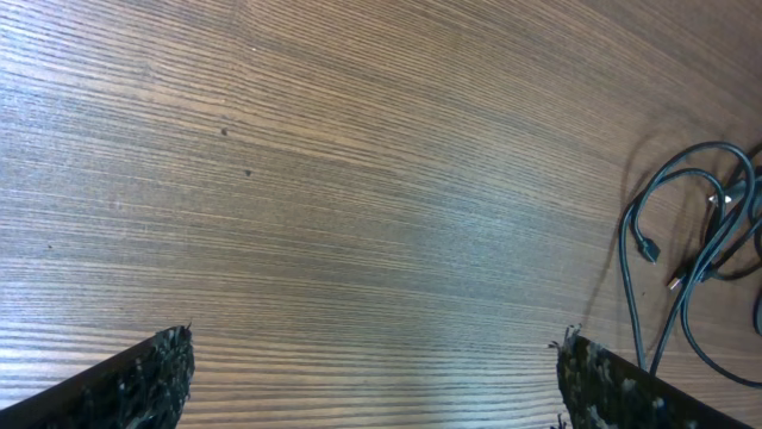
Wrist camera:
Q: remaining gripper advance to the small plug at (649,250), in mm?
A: 238
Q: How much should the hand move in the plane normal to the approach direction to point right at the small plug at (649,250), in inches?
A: right by 9.9; down by 4.5
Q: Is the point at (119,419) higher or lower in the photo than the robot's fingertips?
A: lower
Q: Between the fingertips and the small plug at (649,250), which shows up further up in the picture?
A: the small plug at (649,250)
